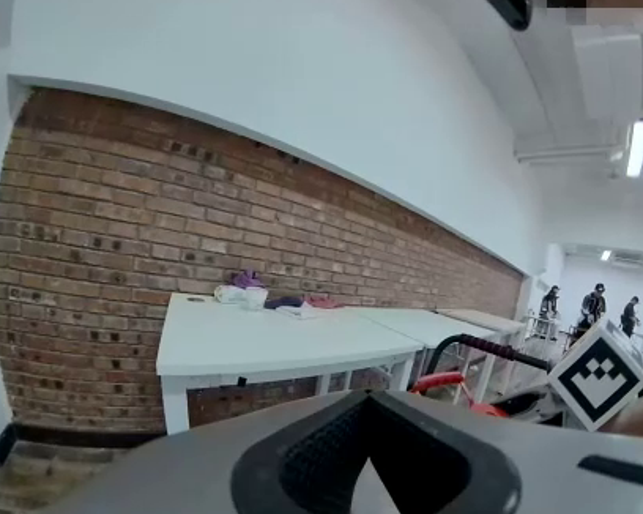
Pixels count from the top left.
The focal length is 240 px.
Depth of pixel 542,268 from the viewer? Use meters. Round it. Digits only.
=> 3.2
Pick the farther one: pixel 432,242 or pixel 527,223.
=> pixel 527,223
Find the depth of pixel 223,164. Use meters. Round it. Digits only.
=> 1.0
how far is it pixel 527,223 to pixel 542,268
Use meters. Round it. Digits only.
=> 1.4
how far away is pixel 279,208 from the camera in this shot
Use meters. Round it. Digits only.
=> 1.1
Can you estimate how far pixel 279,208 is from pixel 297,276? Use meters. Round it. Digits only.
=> 0.3
